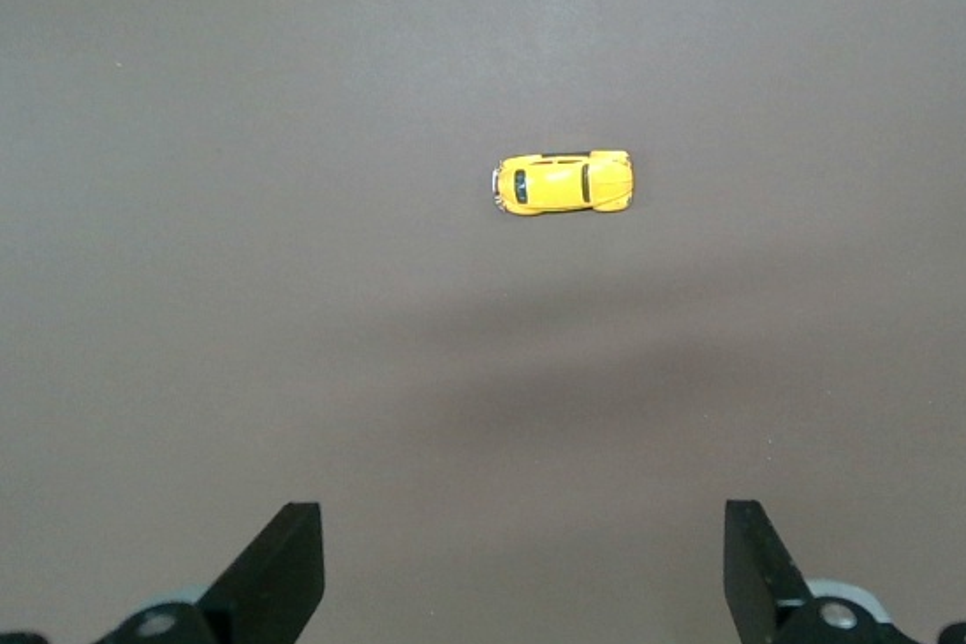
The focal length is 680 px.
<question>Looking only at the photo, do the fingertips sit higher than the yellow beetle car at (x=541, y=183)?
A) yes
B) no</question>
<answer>B)</answer>
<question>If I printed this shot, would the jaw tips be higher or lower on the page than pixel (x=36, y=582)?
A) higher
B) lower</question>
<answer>A)</answer>
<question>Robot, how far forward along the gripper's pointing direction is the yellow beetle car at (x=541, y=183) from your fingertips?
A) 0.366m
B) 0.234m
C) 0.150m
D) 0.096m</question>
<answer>A)</answer>
